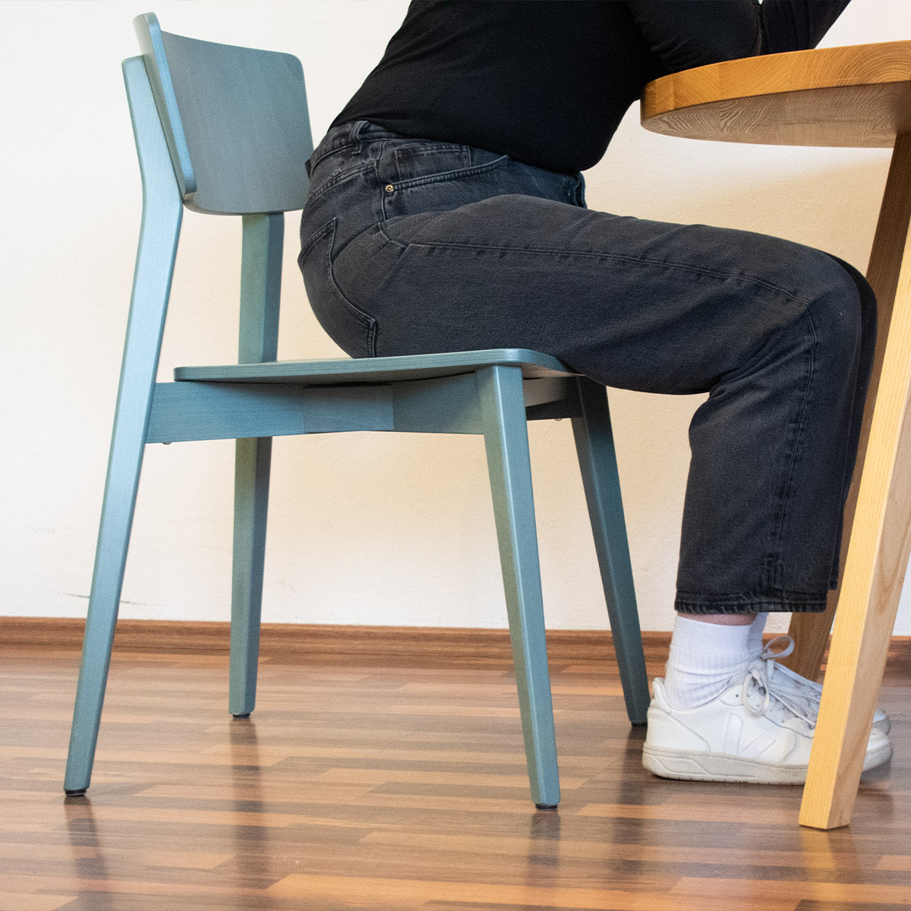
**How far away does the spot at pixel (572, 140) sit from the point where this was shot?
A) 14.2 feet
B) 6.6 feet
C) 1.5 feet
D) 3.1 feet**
B)

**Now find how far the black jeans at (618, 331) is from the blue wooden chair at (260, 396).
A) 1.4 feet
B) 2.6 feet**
A)

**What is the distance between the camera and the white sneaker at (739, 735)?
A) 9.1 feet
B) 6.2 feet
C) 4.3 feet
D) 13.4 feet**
B)

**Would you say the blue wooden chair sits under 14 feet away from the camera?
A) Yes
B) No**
A)

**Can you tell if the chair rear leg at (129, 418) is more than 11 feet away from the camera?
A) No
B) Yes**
A)

